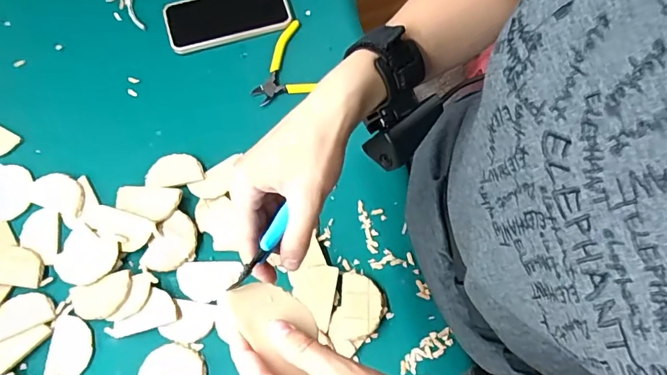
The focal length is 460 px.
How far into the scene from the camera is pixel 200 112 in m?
0.58

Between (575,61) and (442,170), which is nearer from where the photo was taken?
(575,61)

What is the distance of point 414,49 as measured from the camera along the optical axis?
31.8 centimetres

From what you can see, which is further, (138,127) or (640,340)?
(138,127)

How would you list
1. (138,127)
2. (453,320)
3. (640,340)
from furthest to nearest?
(138,127), (453,320), (640,340)

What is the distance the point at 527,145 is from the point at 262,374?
0.18 metres

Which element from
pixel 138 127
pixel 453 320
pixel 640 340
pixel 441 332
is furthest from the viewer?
pixel 138 127

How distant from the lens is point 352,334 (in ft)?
1.55

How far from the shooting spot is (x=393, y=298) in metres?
0.50

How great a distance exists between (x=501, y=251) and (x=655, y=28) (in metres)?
0.14

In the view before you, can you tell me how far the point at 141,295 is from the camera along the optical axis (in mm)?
483

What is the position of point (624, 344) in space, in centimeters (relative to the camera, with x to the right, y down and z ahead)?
(11.5, 6.2, 18.4)

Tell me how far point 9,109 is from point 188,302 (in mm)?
345

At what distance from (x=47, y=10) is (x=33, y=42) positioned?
4.9 cm

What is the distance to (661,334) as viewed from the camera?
17.2 centimetres

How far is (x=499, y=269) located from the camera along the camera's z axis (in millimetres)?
270

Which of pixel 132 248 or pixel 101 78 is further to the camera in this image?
pixel 101 78

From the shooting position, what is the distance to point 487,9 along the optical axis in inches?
13.05

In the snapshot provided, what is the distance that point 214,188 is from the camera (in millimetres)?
525

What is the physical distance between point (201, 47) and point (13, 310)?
374 millimetres

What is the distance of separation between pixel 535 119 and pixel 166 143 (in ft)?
1.50

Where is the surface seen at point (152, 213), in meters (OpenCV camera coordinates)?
(-0.203, 0.029, 0.506)

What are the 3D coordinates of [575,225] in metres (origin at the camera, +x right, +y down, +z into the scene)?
(0.105, 0.017, 0.200)
